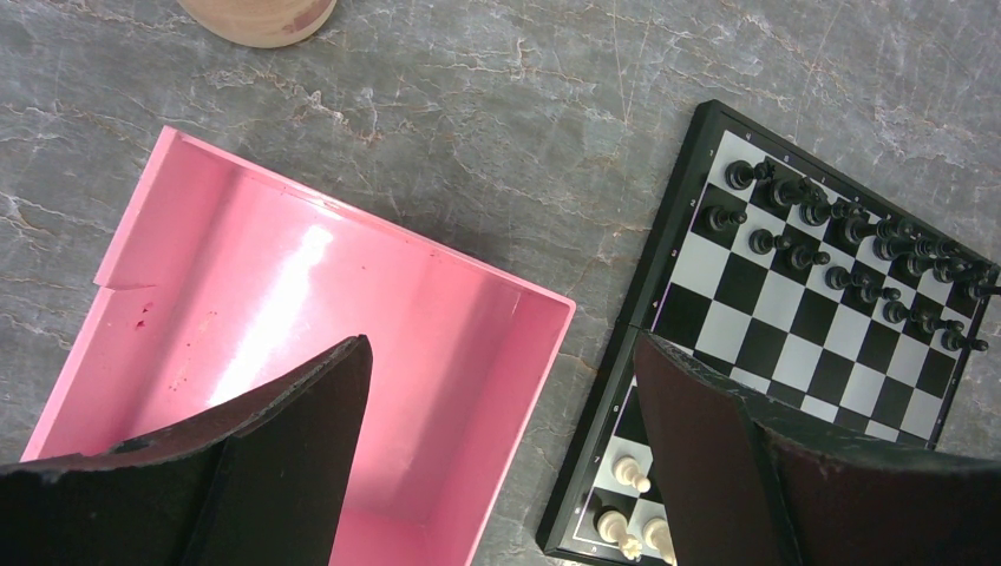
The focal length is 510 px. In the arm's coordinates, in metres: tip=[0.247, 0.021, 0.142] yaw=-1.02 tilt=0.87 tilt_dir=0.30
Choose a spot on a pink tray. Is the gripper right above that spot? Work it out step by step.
Pink tray: pixel (252, 271)
Spot straight below the gripper: (436, 307)
Error right in the image ≈ -0.090 m
Error up in the image ≈ 0.020 m
Image right, in the arm's axes = (cos(yaw), sin(yaw)) = (cos(-1.02), sin(-1.02)) = (0.523, -0.852)
Image up, in the arm's axes = (-sin(yaw), cos(yaw)) = (0.852, 0.523)
Move = error right * image right + error up * image up = -0.090 * (0.523, -0.852) + 0.020 * (0.852, 0.523) = (-0.030, 0.087) m
Goal = tip + move = (0.247, 0.021) + (-0.030, 0.087) = (0.217, 0.108) m
Length of the move = sqrt((-0.030)^2 + 0.087^2) = 0.092 m
Lined up (within 0.02 m)? 0.092 >= 0.02, so no
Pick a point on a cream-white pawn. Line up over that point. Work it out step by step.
Cream-white pawn: pixel (627, 472)
Spot straight below the gripper: (436, 307)
Error right in the image ≈ 0.109 m
Error up in the image ≈ -0.099 m
Image right, in the arm's axes = (cos(yaw), sin(yaw)) = (cos(-1.02), sin(-1.02)) = (0.523, -0.852)
Image up, in the arm's axes = (-sin(yaw), cos(yaw)) = (0.852, 0.523)
Move = error right * image right + error up * image up = 0.109 * (0.523, -0.852) + (-0.099) * (0.852, 0.523) = (-0.027, -0.145) m
Goal = tip + move = (0.247, 0.021) + (-0.027, -0.145) = (0.220, -0.124) m
Length of the move = sqrt((-0.027)^2 + (-0.145)^2) = 0.147 m
Lined up before moving (within 0.02 m)? 0.147 >= 0.02, so no
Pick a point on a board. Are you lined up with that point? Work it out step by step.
Board: pixel (790, 335)
Spot straight below the gripper: (436, 307)
Error right in the image ≈ 0.224 m
Error up in the image ≈ -0.023 m
Image right, in the arm's axes = (cos(yaw), sin(yaw)) = (cos(-1.02), sin(-1.02)) = (0.523, -0.852)
Image up, in the arm's axes = (-sin(yaw), cos(yaw)) = (0.852, 0.523)
Move = error right * image right + error up * image up = 0.224 * (0.523, -0.852) + (-0.023) * (0.852, 0.523) = (0.098, -0.203) m
Goal = tip + move = (0.247, 0.021) + (0.098, -0.203) = (0.345, -0.182) m
Length of the move = sqrt(0.098^2 + (-0.203)^2) = 0.225 m
Lined up (within 0.02 m)? 0.225 >= 0.02, so no
